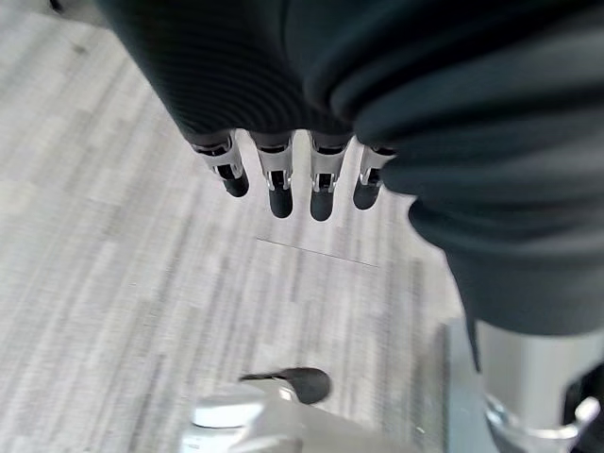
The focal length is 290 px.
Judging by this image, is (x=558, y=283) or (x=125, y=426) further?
(x=125, y=426)

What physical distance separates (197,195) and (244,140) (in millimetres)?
181

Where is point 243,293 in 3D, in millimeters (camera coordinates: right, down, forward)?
(-132, 100, 595)

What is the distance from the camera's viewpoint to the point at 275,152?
5.62 inches

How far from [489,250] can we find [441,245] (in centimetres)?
1.3

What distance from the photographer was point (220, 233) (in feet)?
2.061

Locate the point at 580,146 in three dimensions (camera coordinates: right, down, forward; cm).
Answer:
(4.6, -1.6, 5.0)

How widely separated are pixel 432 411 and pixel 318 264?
366 mm

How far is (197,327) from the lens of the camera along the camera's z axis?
0.562 metres

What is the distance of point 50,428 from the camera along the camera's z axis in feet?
1.633

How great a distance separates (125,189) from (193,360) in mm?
386

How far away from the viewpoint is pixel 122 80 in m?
0.719

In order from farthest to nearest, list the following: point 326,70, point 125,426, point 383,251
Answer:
1. point 383,251
2. point 125,426
3. point 326,70

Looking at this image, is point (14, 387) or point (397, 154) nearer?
point (397, 154)

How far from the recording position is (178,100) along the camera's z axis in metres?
0.084

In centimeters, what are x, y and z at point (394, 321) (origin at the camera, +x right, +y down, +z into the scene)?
(18.2, 16.7, 63.2)

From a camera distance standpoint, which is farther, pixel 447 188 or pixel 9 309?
pixel 9 309

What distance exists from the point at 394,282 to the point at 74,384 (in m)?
0.637

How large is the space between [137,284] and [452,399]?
25.29 inches

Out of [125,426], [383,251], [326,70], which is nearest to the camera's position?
[326,70]

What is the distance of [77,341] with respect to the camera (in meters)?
0.537

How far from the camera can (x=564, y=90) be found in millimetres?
45

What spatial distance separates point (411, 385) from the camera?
59.6 centimetres
